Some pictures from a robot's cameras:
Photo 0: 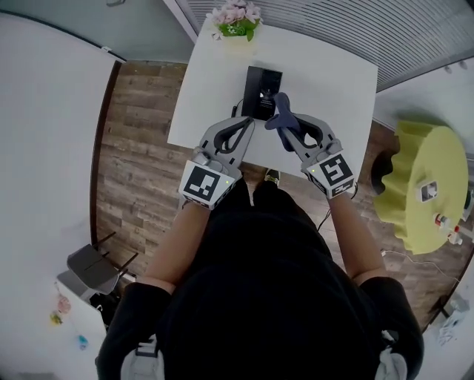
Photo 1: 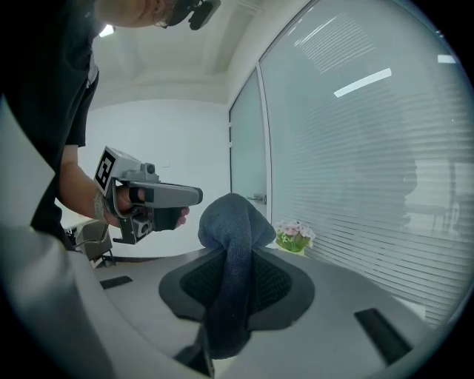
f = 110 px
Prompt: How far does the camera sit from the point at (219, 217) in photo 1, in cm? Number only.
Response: 10.9

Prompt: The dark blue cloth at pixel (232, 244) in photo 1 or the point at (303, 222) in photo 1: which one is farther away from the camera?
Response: point at (303, 222) in photo 1

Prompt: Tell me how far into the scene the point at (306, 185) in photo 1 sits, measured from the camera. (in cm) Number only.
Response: 50.3

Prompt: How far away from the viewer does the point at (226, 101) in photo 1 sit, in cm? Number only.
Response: 156.0

